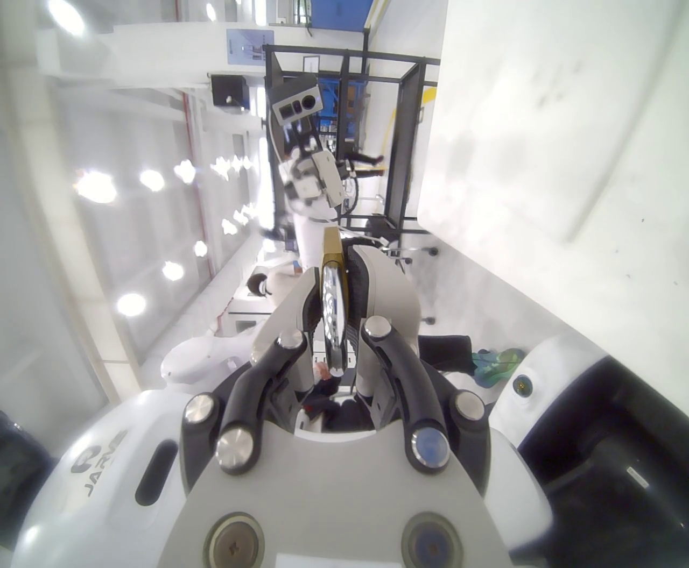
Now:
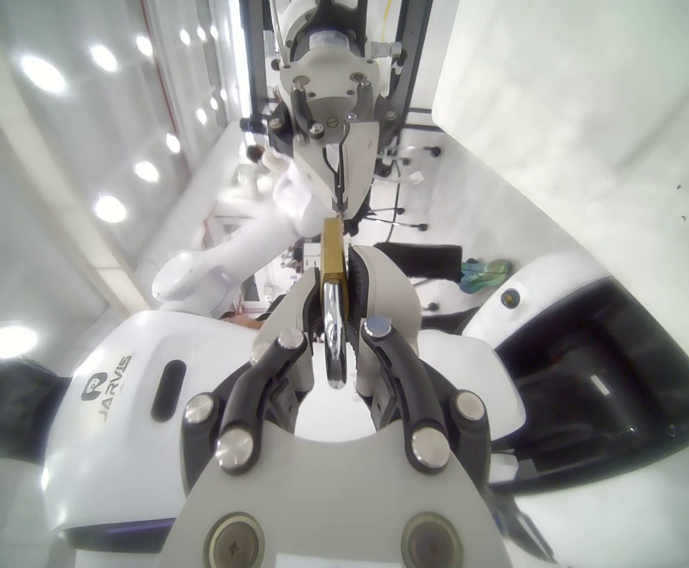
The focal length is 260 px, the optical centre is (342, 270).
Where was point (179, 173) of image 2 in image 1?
[202, 275]
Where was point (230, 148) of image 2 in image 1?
[251, 252]
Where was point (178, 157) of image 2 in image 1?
[204, 261]
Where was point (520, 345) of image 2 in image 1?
[544, 440]
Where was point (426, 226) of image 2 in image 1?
[434, 319]
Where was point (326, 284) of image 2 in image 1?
moved
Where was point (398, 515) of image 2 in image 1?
on the gripper
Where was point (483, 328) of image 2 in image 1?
[502, 421]
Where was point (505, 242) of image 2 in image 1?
[513, 331]
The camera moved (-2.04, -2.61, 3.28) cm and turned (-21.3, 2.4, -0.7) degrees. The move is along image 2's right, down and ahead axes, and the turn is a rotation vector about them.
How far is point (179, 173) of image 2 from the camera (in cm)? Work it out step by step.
Same point in image 1: (202, 275)
Lens distortion: small
Without the rotation = (202, 275) rotated by (21.3, -2.4, 0.7) degrees = (178, 171)
Disparity in y = 171 - 173 = -2 px, too small to triangulate
Depth ≈ 434.6 cm
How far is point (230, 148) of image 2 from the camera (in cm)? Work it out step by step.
Same point in image 1: (251, 252)
Lens distortion: small
Without the rotation = (251, 252) rotated by (21.3, -2.4, 0.7) degrees = (229, 145)
Disparity in y = 145 - 148 = -3 px, too small to triangulate
Depth ≈ 485.4 cm
